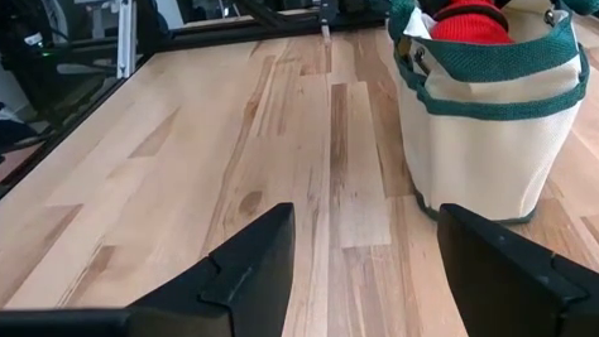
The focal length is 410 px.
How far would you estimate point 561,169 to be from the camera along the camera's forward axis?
317mm

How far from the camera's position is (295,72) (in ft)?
1.879

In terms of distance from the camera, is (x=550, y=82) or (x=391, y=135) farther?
(x=391, y=135)

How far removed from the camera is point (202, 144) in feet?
1.460

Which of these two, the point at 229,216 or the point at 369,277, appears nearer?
the point at 369,277

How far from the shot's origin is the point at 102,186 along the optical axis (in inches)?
16.11

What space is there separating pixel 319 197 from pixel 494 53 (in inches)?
7.19

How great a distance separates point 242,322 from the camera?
66 mm

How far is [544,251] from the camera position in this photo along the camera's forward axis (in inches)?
2.90

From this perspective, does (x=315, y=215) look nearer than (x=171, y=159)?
Yes

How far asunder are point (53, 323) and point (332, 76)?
528 millimetres

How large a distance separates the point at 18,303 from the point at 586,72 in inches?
15.28

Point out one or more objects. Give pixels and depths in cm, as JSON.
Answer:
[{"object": "gardening bag", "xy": [493, 136], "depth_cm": 22.5}]

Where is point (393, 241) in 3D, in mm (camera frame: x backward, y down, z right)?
(-285, 51, 66)

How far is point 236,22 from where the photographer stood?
79.5cm

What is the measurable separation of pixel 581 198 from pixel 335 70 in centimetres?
35.3

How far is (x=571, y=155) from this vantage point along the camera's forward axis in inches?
12.90

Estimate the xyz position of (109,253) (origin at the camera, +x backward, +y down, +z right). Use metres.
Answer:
(-0.327, 0.064, -0.143)
